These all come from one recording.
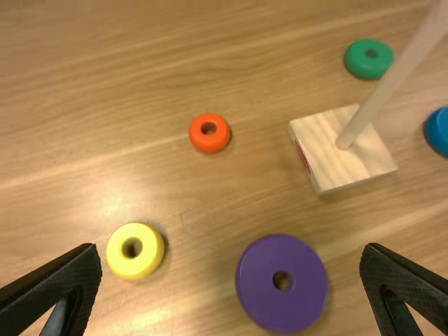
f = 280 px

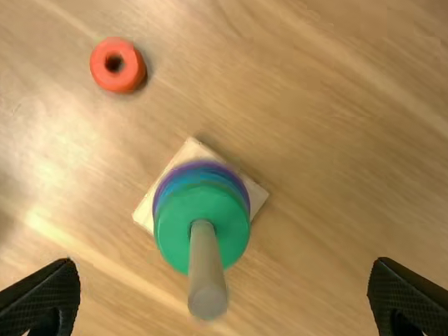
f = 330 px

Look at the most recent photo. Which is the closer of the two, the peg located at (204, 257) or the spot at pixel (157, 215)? peg located at (204, 257)
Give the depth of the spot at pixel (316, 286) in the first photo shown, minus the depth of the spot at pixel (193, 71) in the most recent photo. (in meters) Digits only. -0.061
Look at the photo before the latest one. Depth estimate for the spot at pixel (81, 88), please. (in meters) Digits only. 0.333
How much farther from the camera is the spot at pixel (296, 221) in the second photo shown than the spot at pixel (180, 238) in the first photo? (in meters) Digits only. 0.046
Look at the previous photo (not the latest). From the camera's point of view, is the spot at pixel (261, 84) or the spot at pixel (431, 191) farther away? spot at pixel (261, 84)
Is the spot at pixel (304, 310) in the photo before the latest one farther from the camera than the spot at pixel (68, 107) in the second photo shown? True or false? false
